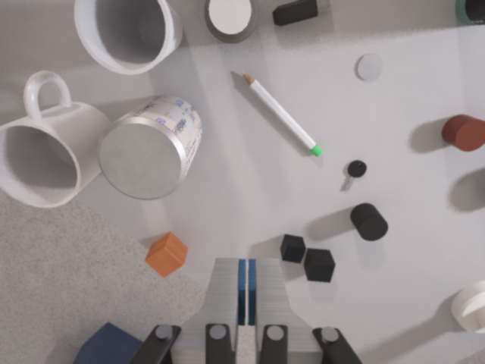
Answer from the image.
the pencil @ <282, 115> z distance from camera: 33.0 cm
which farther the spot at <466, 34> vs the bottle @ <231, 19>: The spot at <466, 34>
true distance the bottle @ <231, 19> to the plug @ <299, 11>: 10.2 cm
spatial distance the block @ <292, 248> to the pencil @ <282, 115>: 17.1 cm
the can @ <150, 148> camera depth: 24.1 cm
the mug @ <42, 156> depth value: 33.5 cm
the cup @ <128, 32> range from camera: 27.9 cm
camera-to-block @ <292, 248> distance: 38.8 cm
